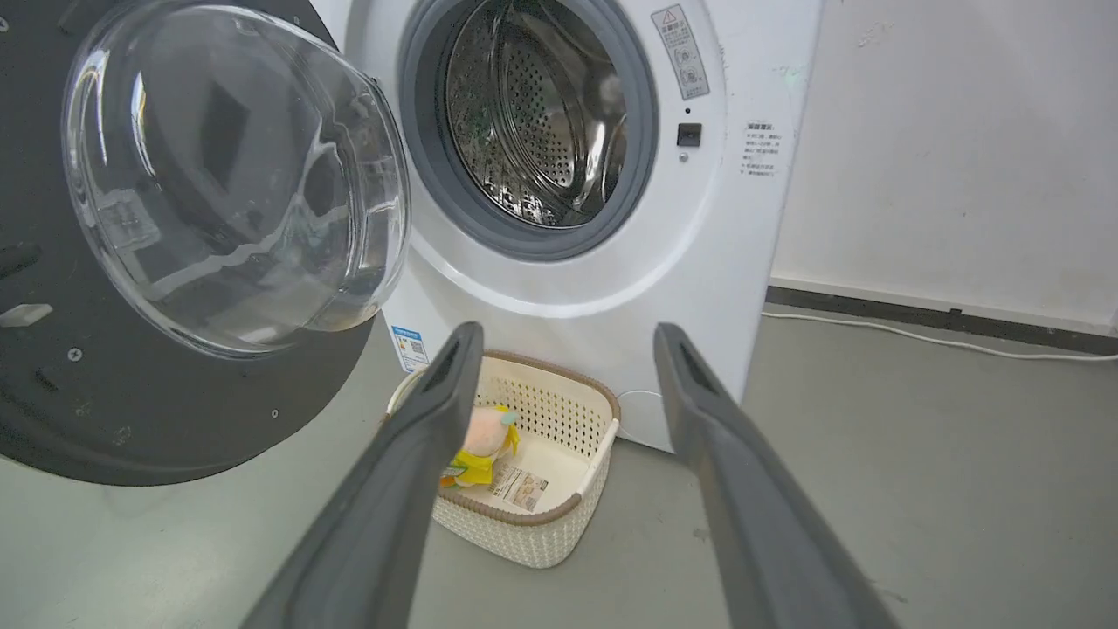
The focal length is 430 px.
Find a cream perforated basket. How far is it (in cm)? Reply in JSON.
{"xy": [569, 409], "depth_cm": 65.7}
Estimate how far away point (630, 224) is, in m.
0.505
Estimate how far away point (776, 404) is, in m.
0.761
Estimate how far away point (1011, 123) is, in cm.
68.0
